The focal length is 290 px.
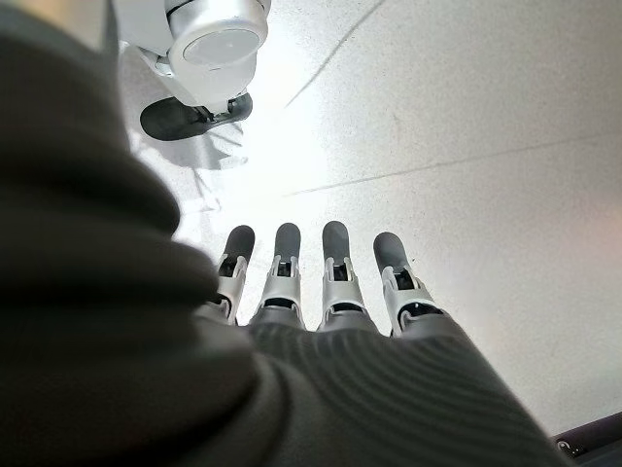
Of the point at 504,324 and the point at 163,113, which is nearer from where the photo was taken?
the point at 163,113

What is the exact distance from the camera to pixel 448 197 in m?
0.577

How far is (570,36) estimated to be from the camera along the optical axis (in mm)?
533

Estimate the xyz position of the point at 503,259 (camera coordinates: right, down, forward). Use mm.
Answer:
(468, 51, 623)

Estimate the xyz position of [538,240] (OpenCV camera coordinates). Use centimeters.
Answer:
(54.5, 1.1, 62.3)

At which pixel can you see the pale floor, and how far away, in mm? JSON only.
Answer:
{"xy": [466, 126], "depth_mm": 550}

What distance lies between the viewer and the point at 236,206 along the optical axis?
527 millimetres

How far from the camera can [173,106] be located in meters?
0.441

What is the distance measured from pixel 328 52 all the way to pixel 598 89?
56.0 cm

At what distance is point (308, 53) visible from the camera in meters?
0.489

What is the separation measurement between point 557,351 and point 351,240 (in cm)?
61.4

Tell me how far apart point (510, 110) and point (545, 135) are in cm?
9.7

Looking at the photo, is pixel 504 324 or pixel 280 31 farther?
pixel 504 324

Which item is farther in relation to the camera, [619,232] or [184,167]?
[619,232]

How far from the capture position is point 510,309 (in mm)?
654

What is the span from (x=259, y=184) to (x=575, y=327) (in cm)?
82.8

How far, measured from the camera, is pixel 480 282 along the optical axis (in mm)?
629

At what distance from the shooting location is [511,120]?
1.826ft
